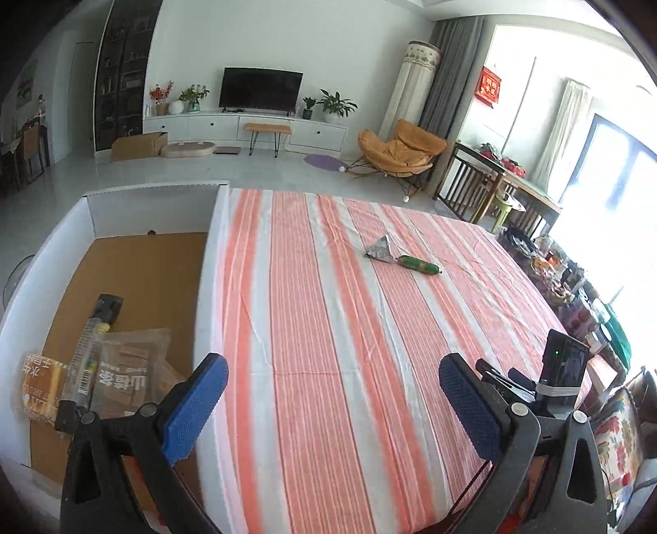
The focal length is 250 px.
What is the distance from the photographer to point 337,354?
12.43 inches

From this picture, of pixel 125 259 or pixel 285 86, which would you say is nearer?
pixel 125 259

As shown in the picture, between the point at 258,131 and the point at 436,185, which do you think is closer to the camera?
the point at 258,131

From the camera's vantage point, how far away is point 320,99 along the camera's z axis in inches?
92.09

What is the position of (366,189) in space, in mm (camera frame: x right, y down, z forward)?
(314, -842, 2184)

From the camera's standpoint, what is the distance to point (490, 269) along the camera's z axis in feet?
1.981

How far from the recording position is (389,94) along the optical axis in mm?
2384

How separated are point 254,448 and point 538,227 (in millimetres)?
3613

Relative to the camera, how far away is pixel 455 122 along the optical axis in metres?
2.031

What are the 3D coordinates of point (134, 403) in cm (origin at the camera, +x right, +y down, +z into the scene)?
(-21.1, 12.9, 18.5)

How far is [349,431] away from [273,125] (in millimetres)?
2826

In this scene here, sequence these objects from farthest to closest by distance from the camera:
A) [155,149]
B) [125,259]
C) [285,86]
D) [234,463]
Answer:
[285,86] → [155,149] → [125,259] → [234,463]

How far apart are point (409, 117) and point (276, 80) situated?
154.5 centimetres

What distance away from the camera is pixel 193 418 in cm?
7.2

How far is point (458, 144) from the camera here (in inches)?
81.27

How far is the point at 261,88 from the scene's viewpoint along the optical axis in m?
2.108

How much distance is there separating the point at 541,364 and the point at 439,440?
1.122 feet

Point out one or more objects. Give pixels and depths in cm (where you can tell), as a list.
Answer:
- white cardboard box (155, 203): 36.1 cm
- long clear tube (88, 349)
